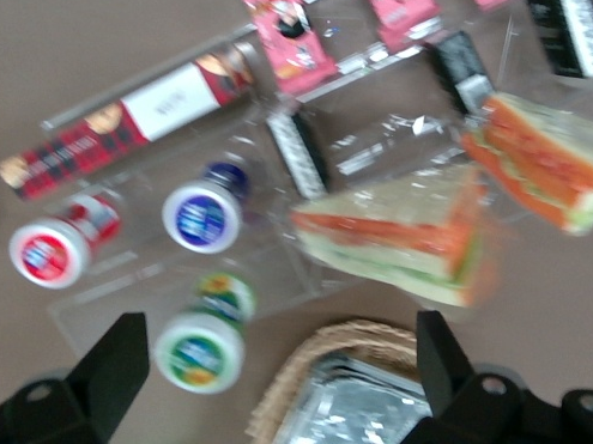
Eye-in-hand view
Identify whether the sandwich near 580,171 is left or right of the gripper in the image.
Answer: Right
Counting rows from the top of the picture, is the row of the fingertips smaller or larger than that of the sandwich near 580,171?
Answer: Larger
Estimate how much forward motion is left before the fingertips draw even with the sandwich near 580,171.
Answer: 106 millimeters
